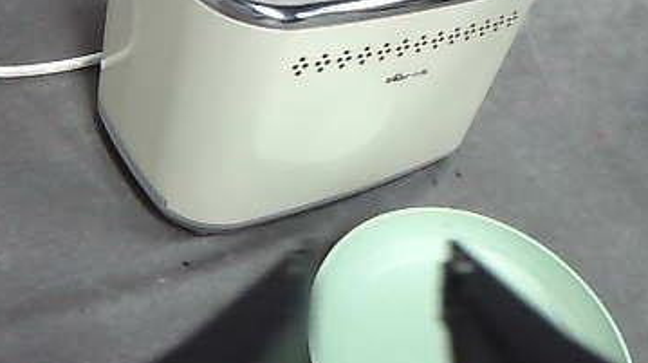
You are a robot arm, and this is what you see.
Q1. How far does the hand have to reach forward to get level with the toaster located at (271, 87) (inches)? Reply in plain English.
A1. Along the tool axis, the toaster located at (271, 87) sits beyond the tool tip by 10.7 in.

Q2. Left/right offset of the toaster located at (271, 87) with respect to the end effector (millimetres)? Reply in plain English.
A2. Lining my fingers up with the toaster located at (271, 87) takes a sideways move of 54 mm to the left.

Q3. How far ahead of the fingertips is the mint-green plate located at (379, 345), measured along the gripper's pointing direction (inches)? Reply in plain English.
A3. The remaining forward travel before the fingers are even with the mint-green plate located at (379, 345) is 11.0 in.

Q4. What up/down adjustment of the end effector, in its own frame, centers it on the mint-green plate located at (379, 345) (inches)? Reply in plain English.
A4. In the gripper's own frame, the vertical correction needed to align with the mint-green plate located at (379, 345) is 8.9 in down.

